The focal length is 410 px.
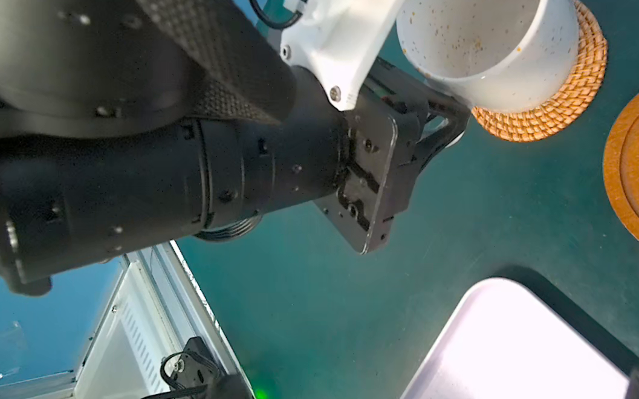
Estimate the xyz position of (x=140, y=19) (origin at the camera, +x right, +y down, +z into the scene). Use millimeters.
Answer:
(-40, -40, 107)

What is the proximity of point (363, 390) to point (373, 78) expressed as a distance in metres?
0.27

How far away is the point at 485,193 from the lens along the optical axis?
0.29 m

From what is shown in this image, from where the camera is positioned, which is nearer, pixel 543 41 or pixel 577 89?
pixel 543 41

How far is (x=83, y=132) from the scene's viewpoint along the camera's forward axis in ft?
0.39

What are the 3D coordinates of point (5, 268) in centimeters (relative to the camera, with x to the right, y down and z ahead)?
(-7.7, 1.5, 13.1)

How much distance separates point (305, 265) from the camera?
1.387ft

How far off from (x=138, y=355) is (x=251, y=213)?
0.54 meters

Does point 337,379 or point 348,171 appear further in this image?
point 337,379

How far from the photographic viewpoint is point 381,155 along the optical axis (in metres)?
0.16

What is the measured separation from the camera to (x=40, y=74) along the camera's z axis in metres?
0.11

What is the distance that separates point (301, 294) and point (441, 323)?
0.16 metres

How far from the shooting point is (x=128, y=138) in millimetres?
134

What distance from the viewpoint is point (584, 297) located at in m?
0.23

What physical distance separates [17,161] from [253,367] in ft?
1.24

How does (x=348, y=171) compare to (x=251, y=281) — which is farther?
(x=251, y=281)

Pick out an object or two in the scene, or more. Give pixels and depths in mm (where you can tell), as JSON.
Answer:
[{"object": "cream speckled mug", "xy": [491, 9]}, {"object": "orange woven coaster", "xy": [566, 104], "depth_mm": 243}]

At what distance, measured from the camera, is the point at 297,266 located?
1.414 ft
